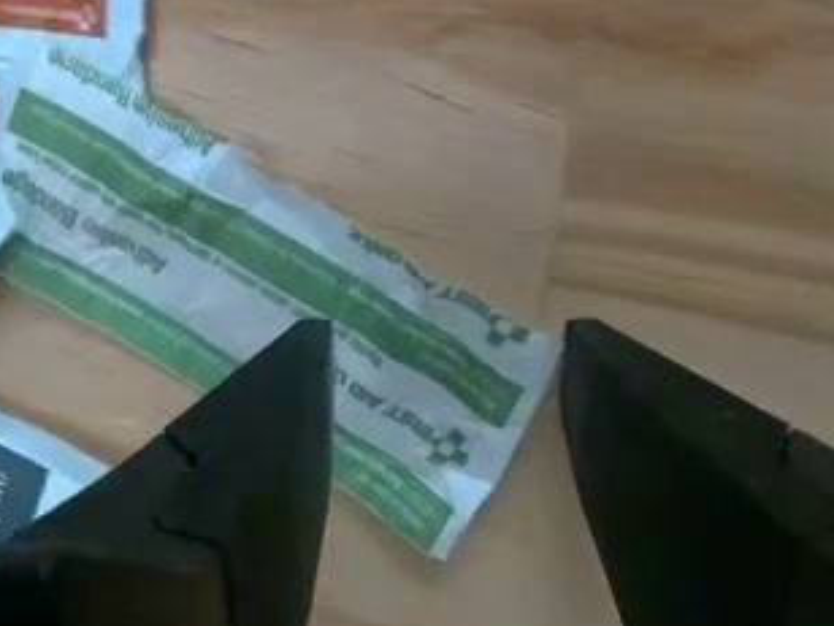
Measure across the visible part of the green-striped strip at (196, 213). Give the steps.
Physical span: about 7.5 cm
Opposite edges: (18, 107), (516, 404)
Apparent span = sqrt((516 - 18)^2 + (404 - 107)^2) = 580 px
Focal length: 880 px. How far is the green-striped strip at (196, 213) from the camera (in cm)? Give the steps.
Depth = focal length * physical span / apparent span = 880 * 7.5 / 580 = 11.4 cm
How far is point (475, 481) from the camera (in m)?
0.104
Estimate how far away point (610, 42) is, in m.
0.094
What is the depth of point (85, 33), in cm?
11.2
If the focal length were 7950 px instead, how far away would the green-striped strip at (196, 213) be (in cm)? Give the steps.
Depth = focal length * physical span / apparent span = 7950 * 7.5 / 580 = 102.8 cm
